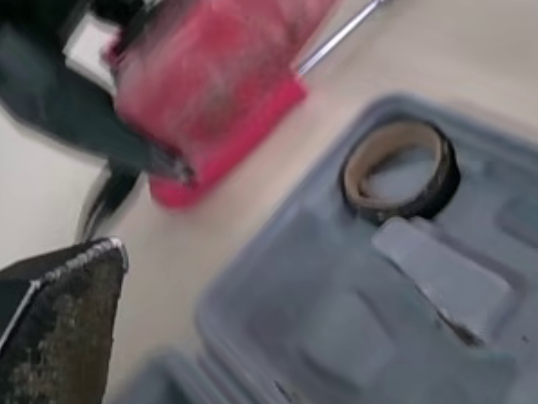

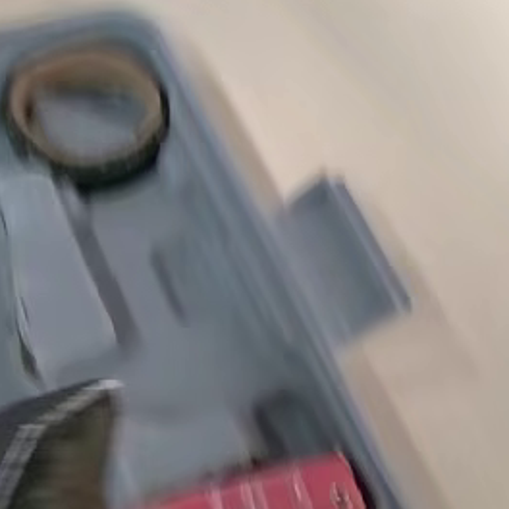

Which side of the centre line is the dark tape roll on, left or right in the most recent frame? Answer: left
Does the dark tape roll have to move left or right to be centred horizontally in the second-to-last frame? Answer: left
